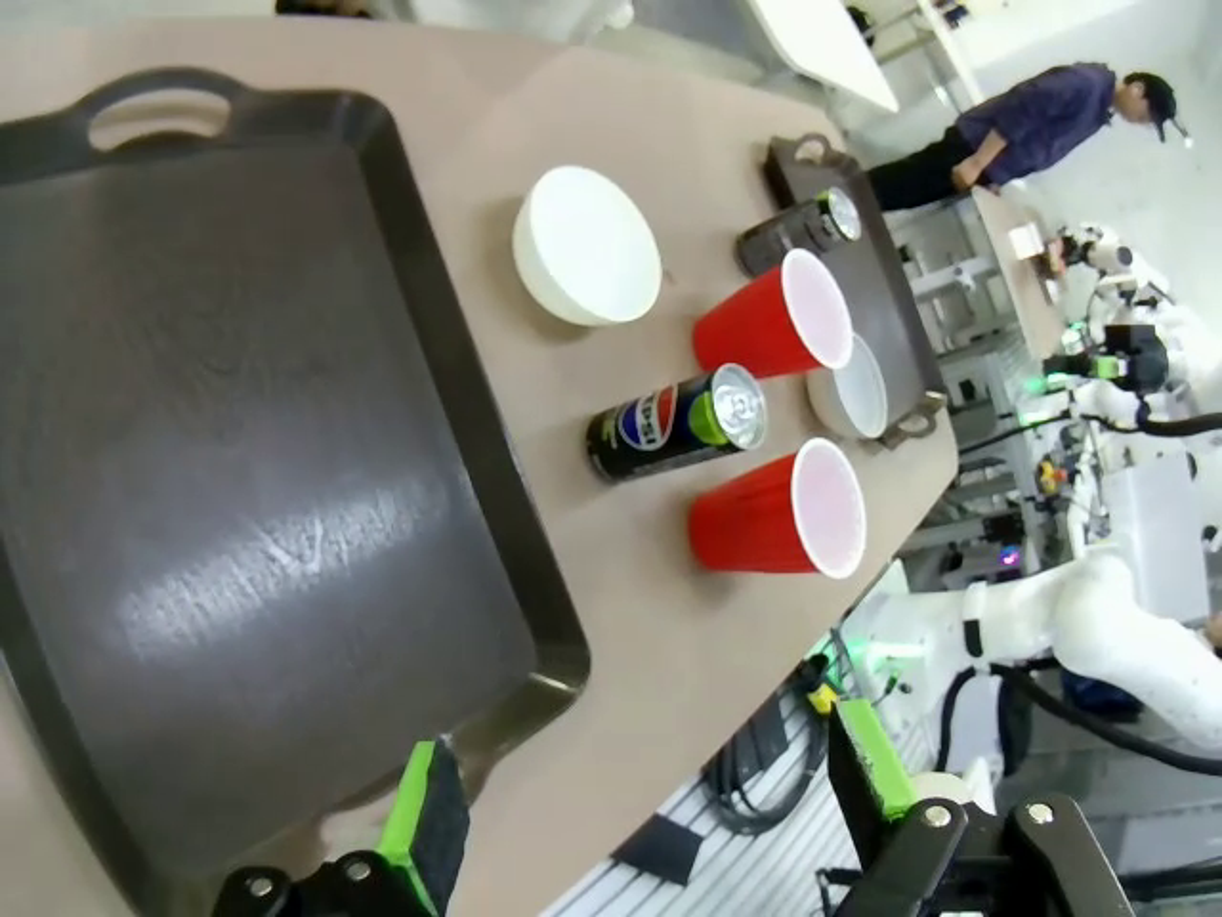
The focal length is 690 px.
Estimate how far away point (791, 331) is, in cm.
49.8
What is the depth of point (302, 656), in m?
0.319
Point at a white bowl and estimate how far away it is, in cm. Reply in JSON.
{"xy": [587, 256], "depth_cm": 46.9}
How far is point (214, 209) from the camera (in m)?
0.317
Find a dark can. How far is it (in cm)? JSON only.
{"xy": [701, 419], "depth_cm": 39.7}
